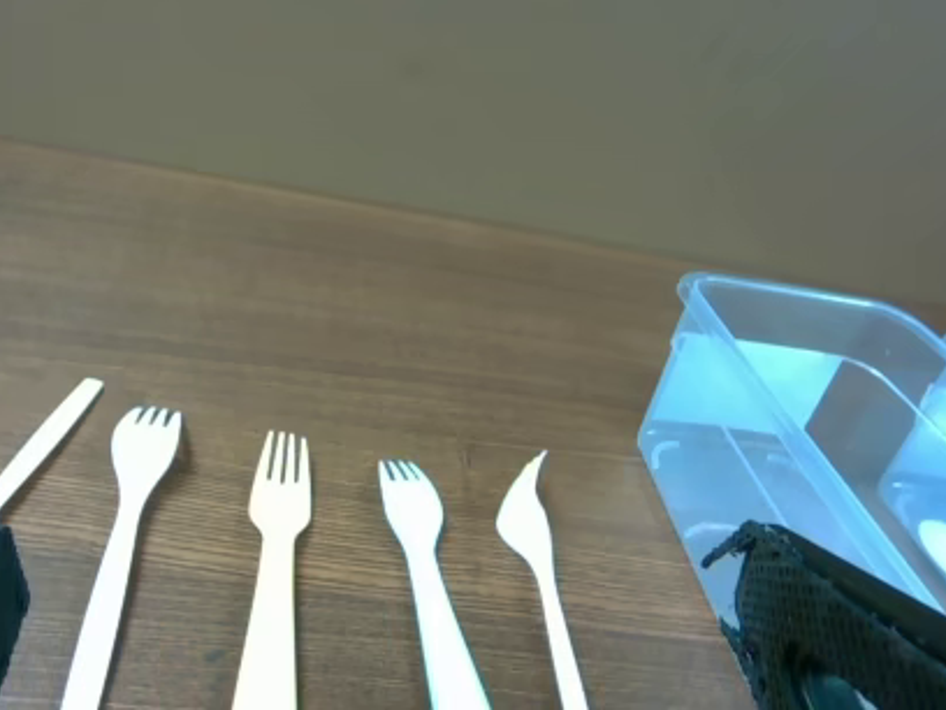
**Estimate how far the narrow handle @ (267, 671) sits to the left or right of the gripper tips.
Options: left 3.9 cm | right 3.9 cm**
left 3.9 cm

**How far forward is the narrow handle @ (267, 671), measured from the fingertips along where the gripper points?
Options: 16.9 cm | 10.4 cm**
10.4 cm

